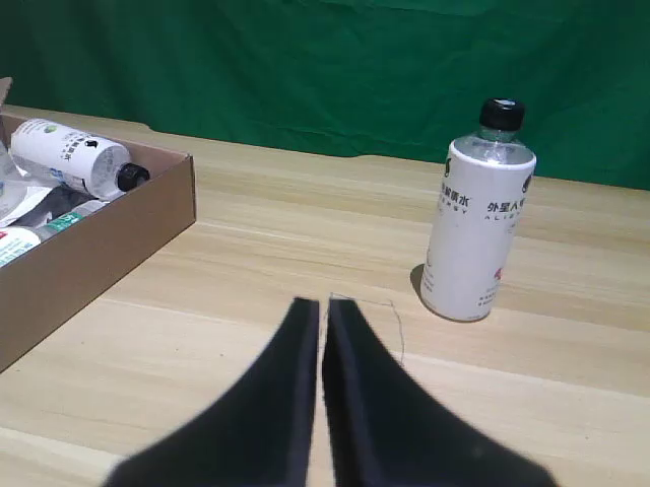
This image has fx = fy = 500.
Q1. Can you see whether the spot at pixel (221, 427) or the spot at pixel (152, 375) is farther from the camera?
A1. The spot at pixel (152, 375).

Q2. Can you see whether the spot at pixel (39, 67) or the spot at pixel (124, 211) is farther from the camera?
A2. The spot at pixel (39, 67).

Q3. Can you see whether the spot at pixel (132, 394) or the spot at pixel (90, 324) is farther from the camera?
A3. The spot at pixel (90, 324).

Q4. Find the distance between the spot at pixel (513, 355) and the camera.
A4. 41.4 centimetres.

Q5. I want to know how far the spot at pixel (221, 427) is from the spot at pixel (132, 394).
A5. 32.7 centimetres.

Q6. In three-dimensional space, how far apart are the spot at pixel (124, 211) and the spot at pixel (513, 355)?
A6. 35.5 centimetres.

